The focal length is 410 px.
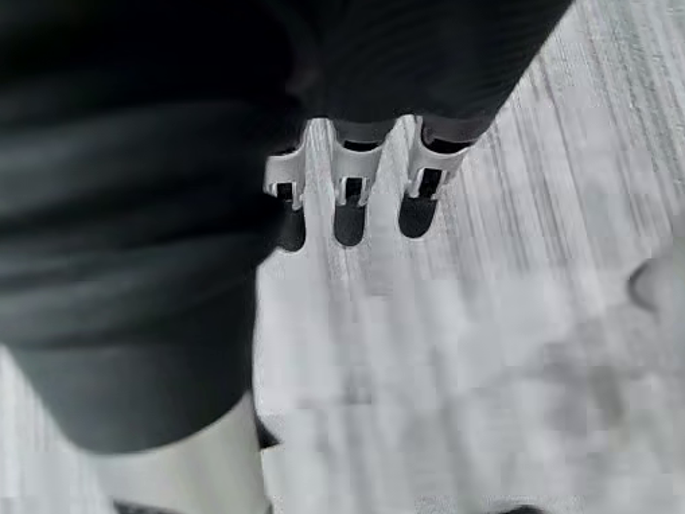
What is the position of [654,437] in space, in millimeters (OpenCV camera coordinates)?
(388, 226, 519)

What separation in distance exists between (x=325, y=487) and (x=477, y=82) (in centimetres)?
63.3

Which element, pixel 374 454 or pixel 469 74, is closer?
pixel 469 74

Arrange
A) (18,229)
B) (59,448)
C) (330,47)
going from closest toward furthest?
(18,229) < (330,47) < (59,448)

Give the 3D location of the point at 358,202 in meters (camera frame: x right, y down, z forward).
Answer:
(0.006, -0.023, 0.172)

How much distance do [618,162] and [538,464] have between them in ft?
1.375

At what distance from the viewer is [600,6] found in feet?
2.025

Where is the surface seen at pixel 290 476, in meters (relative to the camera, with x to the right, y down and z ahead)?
(-0.080, 0.336, 0.602)

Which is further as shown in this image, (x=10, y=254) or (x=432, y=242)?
(x=432, y=242)

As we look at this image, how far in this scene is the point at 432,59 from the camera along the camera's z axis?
74 mm

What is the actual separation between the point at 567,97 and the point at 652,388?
1.330 ft

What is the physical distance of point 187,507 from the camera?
59 millimetres

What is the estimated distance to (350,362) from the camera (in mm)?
604

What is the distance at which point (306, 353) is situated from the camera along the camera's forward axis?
623mm

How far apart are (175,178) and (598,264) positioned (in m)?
0.633

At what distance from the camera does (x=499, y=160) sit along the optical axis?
61.1 centimetres

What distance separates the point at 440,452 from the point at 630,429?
0.776ft

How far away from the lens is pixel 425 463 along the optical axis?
0.571 m

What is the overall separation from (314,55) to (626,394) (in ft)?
2.067

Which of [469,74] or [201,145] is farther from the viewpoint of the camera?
[469,74]

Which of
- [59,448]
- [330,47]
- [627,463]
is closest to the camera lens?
[330,47]

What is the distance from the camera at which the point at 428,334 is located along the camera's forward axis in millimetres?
588

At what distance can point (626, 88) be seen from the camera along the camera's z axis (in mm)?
592
